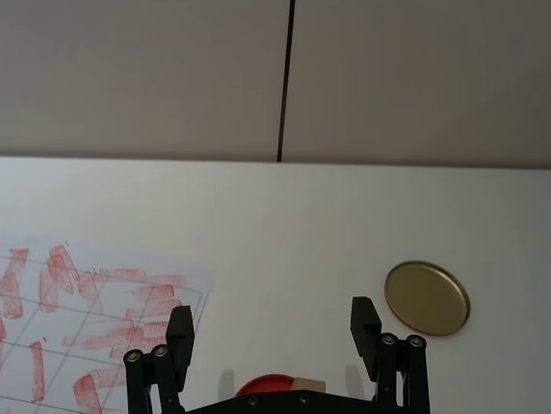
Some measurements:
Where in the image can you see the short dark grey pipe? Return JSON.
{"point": null}
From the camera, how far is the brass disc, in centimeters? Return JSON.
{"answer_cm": 30.6}
